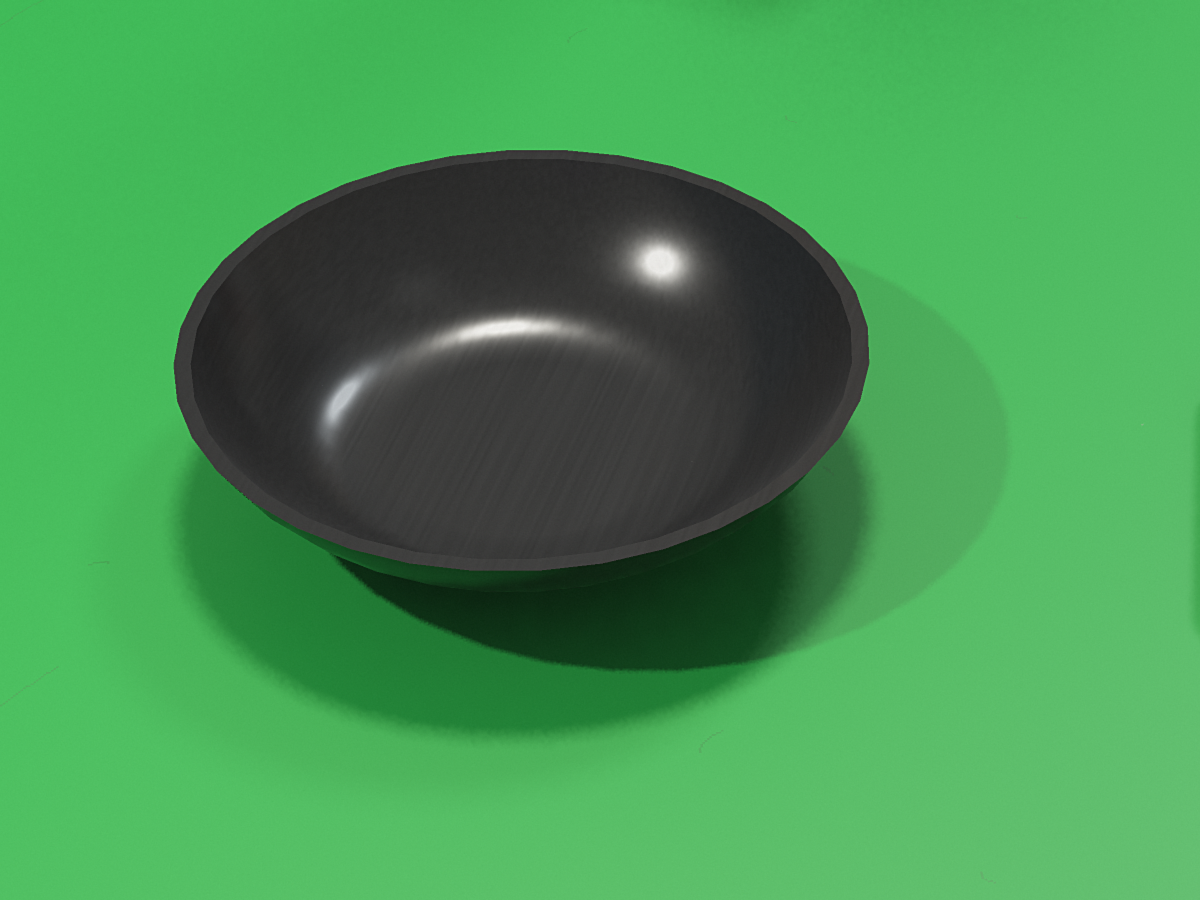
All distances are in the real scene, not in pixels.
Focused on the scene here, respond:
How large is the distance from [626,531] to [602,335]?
55 millimetres

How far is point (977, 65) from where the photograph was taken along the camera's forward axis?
2.607ft

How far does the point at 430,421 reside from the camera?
70.1cm

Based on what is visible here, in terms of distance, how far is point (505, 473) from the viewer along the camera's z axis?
689 millimetres

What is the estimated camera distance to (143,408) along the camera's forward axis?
0.713 m

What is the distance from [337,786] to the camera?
2.080 ft

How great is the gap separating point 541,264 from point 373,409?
4.5cm

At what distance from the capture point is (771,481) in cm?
66.8

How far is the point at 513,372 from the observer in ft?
2.335

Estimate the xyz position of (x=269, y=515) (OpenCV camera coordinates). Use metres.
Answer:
(-0.055, 0.011, 0.652)

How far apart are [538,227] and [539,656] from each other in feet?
0.337

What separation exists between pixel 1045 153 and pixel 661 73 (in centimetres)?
8.1

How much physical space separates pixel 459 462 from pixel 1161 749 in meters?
0.137

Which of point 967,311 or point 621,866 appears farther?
point 967,311

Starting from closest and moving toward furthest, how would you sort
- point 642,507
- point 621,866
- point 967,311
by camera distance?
1. point 621,866
2. point 642,507
3. point 967,311

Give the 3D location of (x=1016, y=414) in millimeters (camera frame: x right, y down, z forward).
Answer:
(75, -6, 705)

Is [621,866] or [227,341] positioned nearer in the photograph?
[621,866]

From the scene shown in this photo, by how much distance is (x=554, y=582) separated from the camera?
0.641 metres

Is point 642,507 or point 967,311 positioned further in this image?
point 967,311

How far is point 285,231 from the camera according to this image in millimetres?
711

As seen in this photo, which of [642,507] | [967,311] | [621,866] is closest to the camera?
[621,866]

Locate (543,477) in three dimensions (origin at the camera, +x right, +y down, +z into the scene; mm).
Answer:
(-10, 5, 688)

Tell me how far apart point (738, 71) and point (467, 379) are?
11.8 cm
